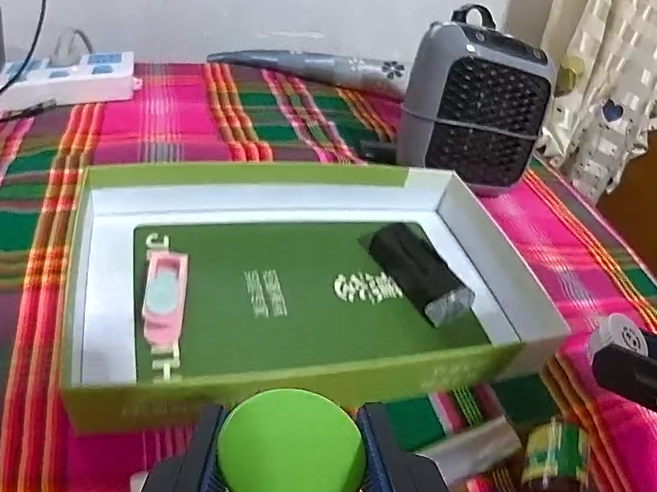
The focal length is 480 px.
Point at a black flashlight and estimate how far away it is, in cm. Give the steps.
Pixel: (417, 275)
Edges: (399, 288), (439, 254)
Span in pixels = √((439 − 399)² + (288 − 254)²) = 52 px
True span ≈ 2.9 cm
Distance from the camera = focal length × true span / span in pixels = 480 × 2.9 / 52 = 26.8 cm
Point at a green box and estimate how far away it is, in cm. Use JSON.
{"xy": [491, 368], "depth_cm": 21.7}
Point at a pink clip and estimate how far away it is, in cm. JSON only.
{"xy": [162, 298], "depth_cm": 20.5}
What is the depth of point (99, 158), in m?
0.305
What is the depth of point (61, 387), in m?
0.150
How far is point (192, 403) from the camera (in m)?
0.174
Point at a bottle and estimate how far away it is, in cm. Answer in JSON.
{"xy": [550, 469], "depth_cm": 16.7}
